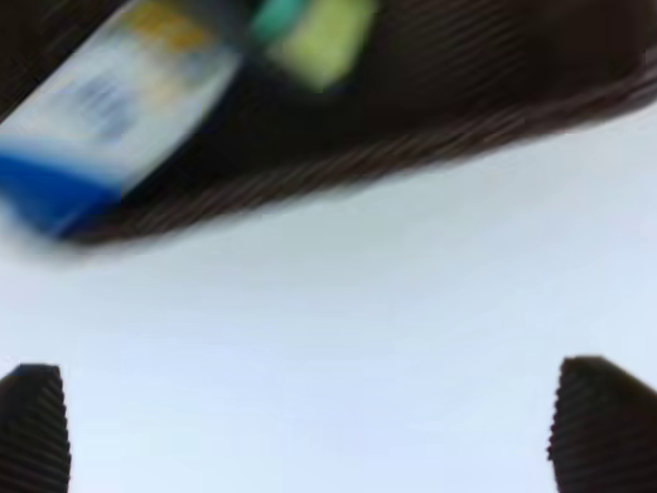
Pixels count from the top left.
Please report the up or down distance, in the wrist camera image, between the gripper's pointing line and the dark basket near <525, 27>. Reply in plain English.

Approximately 0.2 centimeters up.

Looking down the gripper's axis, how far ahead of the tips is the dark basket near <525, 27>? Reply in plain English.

About 29.7 centimeters.

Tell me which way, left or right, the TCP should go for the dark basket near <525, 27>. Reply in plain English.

right

